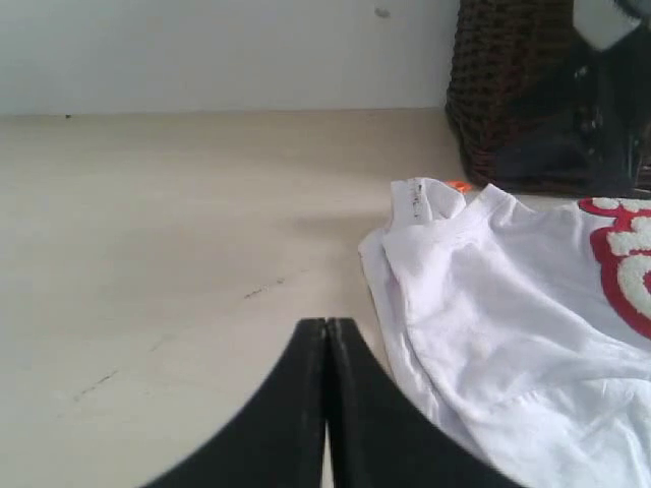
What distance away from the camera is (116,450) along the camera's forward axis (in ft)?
0.926

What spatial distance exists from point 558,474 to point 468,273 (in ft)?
0.448

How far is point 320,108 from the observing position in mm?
678

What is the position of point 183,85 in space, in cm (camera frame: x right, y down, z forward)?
(-17.9, -17.4, 64.5)

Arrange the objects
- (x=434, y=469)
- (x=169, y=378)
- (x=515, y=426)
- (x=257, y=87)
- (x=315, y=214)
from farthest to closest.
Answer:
1. (x=257, y=87)
2. (x=315, y=214)
3. (x=169, y=378)
4. (x=515, y=426)
5. (x=434, y=469)

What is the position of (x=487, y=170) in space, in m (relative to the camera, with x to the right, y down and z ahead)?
(0.166, -0.052, 0.507)

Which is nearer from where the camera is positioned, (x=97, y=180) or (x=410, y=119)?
(x=97, y=180)

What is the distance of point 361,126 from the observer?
64.3cm

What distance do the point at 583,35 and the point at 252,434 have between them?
0.442 metres

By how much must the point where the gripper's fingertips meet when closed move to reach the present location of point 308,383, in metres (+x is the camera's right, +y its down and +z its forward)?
(-0.004, -0.004, -0.034)

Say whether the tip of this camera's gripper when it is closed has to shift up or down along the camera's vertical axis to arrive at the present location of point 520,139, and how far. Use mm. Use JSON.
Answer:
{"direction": "up", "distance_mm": 110}

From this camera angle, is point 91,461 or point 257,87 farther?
point 257,87

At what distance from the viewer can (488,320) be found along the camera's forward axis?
332 millimetres

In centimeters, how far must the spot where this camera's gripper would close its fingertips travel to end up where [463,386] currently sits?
20.2

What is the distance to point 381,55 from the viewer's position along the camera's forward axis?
64.3cm

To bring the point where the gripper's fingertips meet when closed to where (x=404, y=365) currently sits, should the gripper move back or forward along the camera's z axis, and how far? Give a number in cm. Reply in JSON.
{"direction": "forward", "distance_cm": 18.9}

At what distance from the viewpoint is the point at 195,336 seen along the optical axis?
1.152ft

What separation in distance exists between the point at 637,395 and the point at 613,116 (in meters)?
0.277

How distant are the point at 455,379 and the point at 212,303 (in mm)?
183

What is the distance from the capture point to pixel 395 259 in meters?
0.368

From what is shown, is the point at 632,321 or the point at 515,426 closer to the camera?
the point at 515,426

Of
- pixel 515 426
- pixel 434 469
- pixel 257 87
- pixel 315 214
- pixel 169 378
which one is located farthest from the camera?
pixel 257 87

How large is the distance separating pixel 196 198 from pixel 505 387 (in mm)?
332

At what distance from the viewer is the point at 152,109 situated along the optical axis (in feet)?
2.162

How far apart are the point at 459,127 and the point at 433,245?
0.274 m

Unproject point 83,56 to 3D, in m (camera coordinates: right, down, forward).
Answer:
(-0.290, -0.200, 0.613)

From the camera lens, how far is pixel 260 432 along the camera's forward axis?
0.234ft
